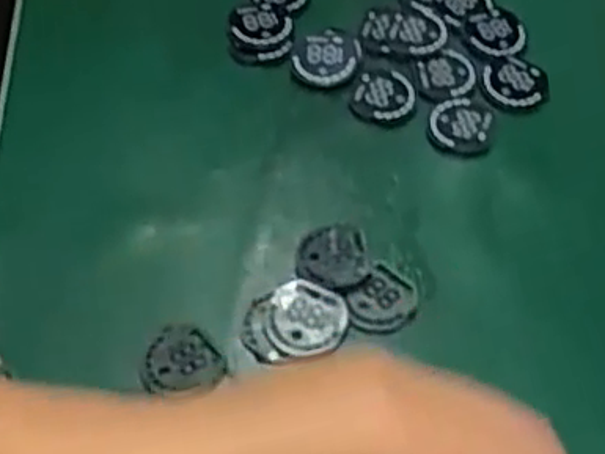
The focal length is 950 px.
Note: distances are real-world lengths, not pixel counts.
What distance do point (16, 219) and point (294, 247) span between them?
0.12 meters

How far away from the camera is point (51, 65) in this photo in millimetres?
450

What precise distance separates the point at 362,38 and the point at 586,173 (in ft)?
0.41

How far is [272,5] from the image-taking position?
46.2 centimetres

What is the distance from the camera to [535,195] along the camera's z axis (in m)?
0.41

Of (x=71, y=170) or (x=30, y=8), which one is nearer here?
(x=71, y=170)

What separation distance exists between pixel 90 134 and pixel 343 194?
115 mm

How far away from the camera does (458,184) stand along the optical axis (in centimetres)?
40.7

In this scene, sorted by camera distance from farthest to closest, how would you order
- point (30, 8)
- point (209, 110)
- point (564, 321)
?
point (30, 8) > point (209, 110) > point (564, 321)

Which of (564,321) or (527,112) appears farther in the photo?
(527,112)

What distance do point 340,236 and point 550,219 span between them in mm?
90

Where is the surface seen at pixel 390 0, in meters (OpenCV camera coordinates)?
(0.043, -0.111, 0.469)

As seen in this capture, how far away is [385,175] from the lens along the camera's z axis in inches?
16.12

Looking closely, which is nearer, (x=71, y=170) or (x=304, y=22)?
(x=71, y=170)

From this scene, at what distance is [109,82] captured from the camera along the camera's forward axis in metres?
0.44

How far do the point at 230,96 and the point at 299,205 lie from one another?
69 millimetres

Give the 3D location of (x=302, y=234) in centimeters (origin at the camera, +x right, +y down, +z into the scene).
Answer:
(0.0, 0.3, 39.2)

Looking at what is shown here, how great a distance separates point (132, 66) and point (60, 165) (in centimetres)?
6.5

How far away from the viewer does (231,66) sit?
446 millimetres

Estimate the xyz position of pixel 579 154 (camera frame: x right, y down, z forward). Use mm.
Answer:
(122, -32, 416)

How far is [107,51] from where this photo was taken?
0.46 meters

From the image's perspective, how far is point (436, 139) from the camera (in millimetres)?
421

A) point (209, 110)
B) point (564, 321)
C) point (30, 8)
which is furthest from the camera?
point (30, 8)
